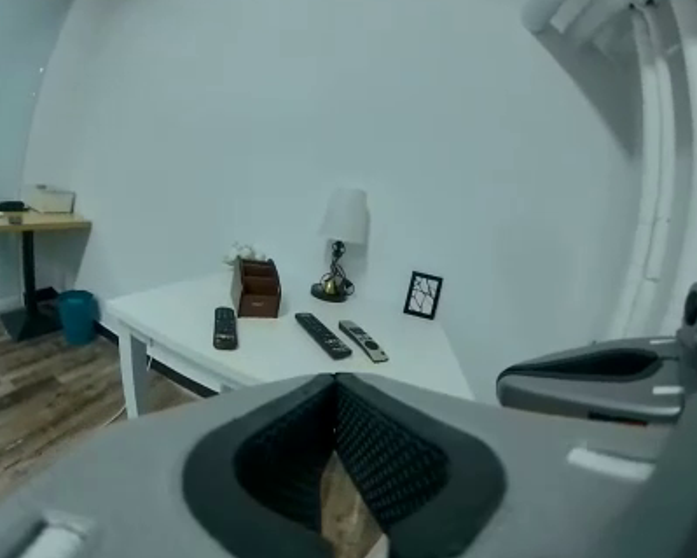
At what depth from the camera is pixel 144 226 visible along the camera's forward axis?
1.11 metres

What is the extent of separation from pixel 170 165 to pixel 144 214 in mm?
299

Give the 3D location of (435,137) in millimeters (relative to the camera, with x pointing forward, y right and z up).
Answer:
(846, 321, 503)

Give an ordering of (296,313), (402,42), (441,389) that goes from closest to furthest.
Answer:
(441,389)
(296,313)
(402,42)

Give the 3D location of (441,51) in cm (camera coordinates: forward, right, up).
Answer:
(76.9, 36.9, 85.6)

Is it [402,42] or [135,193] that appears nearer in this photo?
[402,42]

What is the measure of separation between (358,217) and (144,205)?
1.11 meters

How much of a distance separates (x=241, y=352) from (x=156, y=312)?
23.4 centimetres

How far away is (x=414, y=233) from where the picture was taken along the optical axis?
92.7 centimetres

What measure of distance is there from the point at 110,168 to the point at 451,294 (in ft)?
6.10

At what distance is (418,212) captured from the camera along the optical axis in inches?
35.84

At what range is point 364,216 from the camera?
0.85 meters

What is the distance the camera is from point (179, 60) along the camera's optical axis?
36.29 inches

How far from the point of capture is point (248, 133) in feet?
3.10

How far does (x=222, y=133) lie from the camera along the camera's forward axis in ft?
3.16

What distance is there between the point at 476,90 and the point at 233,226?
3.629 ft

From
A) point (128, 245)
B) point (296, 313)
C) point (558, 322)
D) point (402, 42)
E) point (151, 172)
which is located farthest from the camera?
point (128, 245)

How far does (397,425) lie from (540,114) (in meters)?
1.19

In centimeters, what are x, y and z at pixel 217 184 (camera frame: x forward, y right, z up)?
(100.8, -56.3, 39.9)

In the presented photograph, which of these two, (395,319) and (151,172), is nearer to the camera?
(395,319)

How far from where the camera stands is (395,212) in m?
0.92

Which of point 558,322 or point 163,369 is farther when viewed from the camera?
point 163,369

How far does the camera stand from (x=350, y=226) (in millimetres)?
829
